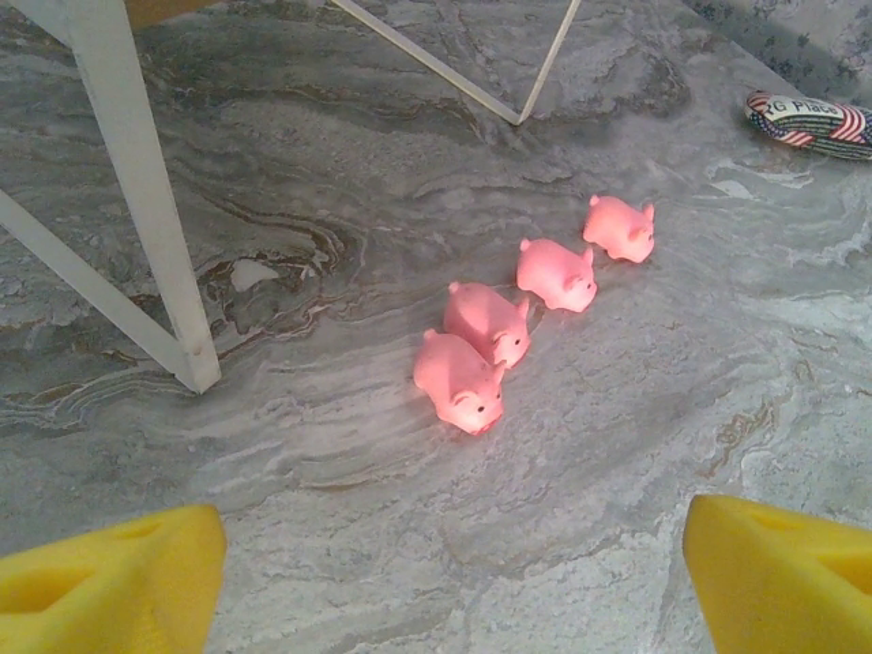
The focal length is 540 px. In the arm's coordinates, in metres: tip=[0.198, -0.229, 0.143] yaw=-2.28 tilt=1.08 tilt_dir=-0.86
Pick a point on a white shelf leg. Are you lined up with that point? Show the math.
White shelf leg: pixel (143, 191)
Going straight down, the gripper lands at: (356, 618)
Offset right in the picture ≈ -0.075 m
Offset up in the picture ≈ 0.078 m
Picture right, in the arm's axes = (cos(yaw), sin(yaw)) = (cos(-2.28), sin(-2.28)) = (-0.651, -0.759)
Picture up, in the arm's axes = (-sin(yaw), cos(yaw)) = (0.759, -0.651)
Move = offset right × picture right + offset up × picture up = -0.075 × (-0.651, -0.759) + 0.078 × (0.759, -0.651) = (0.108, 0.006) m
Target = tip + move = (0.198, -0.229) + (0.108, 0.006) = (0.306, -0.223) m
Distance to move = √(0.108² + 0.006²) = 0.108 m
Lined up (within 0.02 m)? 0.108 ≥ 0.02, so no
